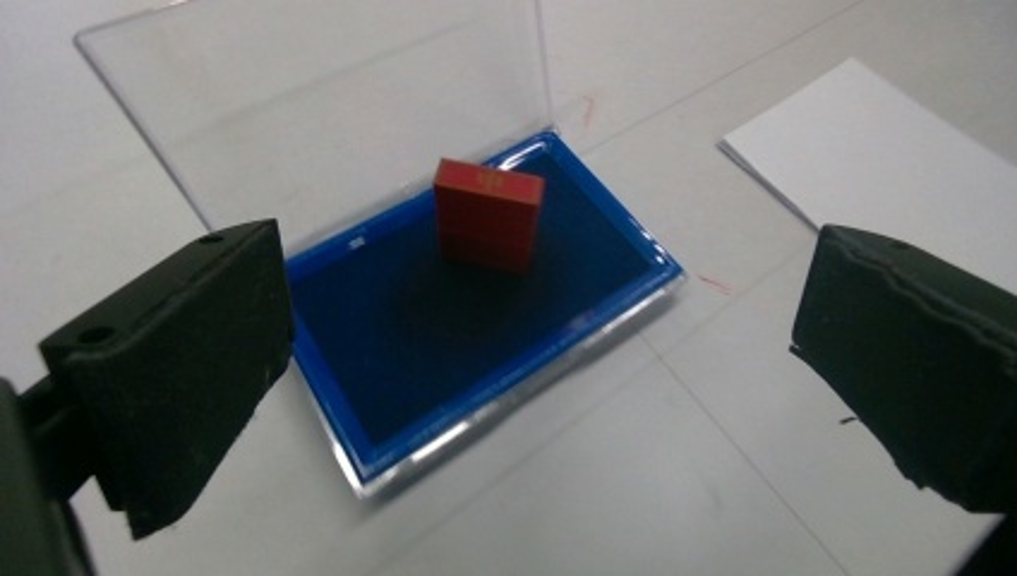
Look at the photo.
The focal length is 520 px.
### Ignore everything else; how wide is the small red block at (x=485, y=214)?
3.3 cm

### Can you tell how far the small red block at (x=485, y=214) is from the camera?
16.2 cm

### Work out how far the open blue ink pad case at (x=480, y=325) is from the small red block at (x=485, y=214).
3.9 cm

